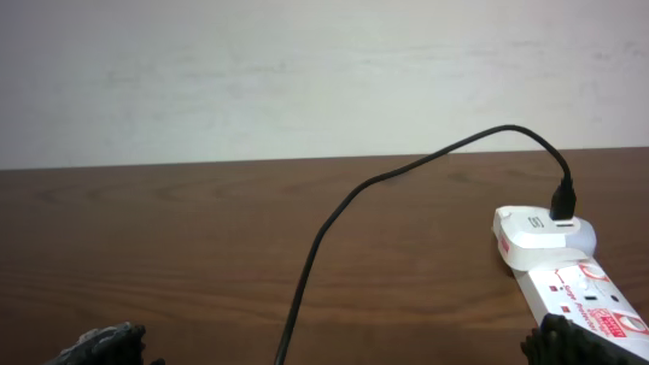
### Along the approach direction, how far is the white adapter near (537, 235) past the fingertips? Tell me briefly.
0.207 m forward.

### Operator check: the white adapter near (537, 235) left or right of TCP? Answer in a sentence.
I'm going with right.

